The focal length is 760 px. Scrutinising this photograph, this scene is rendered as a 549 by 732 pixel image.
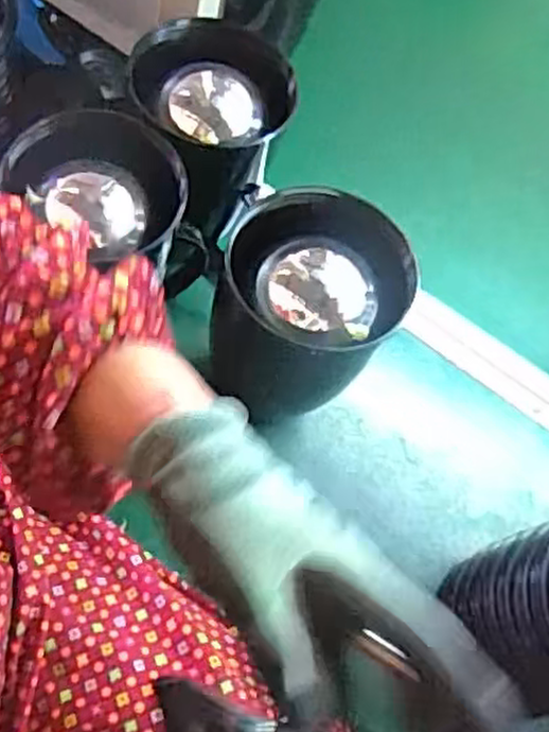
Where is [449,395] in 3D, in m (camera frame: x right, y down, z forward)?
(0.154, 0.030, 0.760)

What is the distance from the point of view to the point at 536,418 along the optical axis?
0.742 meters

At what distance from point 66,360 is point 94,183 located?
0.846 ft

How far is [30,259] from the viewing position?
1.133 feet

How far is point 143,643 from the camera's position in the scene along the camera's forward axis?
463mm

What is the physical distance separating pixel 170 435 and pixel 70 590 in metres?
0.210

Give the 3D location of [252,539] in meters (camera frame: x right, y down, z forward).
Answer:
(-0.011, 0.067, 0.294)

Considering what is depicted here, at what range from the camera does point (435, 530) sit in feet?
2.196

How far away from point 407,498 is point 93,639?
12.53 inches

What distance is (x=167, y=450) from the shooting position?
31.5 cm

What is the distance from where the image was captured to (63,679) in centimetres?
44.1

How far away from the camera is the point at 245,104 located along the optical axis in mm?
603

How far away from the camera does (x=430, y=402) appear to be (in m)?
0.772

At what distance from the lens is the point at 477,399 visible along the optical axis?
0.753 meters

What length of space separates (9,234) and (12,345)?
69 millimetres

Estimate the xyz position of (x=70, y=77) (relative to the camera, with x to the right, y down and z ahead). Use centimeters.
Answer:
(-21.4, -29.3, 76.5)
